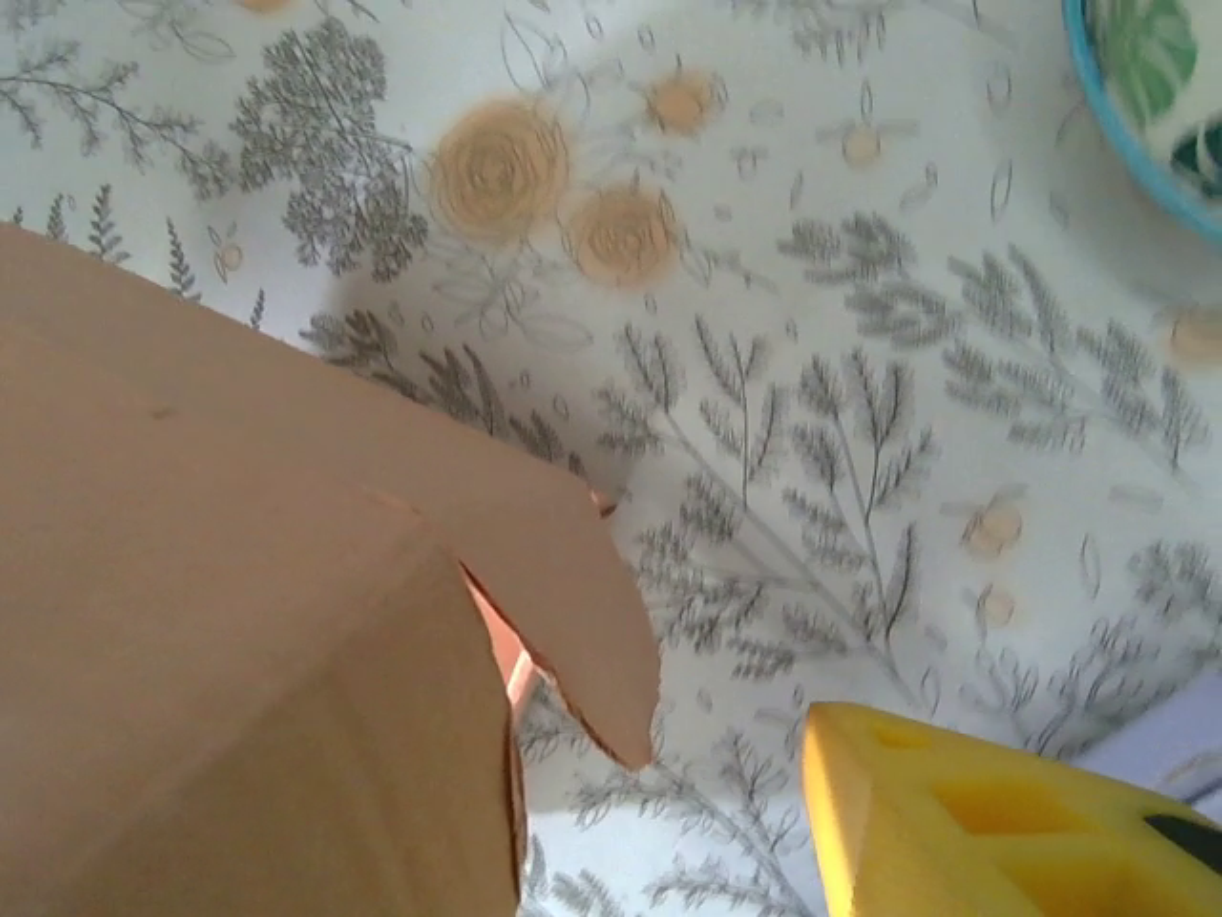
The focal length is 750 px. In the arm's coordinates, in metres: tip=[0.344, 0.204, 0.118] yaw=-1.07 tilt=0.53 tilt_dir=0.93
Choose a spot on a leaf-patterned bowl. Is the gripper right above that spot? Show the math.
Leaf-patterned bowl: pixel (1148, 56)
Spot straight below the gripper: (714, 608)
Offset right in the picture ≈ 0.099 m
Offset up in the picture ≈ 0.124 m
Picture right, in the arm's axes = (cos(yaw), sin(yaw)) = (cos(-1.07), sin(-1.07)) = (0.480, -0.877)
Picture up, in the arm's axes = (-sin(yaw), cos(yaw)) = (0.877, 0.480)
Move = offset right × picture right + offset up × picture up = 0.099 × (0.480, -0.877) + 0.124 × (0.877, 0.480) = (0.156, -0.027) m
Target = tip + move = (0.344, 0.204) + (0.156, -0.027) = (0.500, 0.177) m
Distance to move = √(0.156² + (-0.027)²) = 0.158 m
Lined up (within 0.02 m)? 0.158 ≥ 0.02, so no
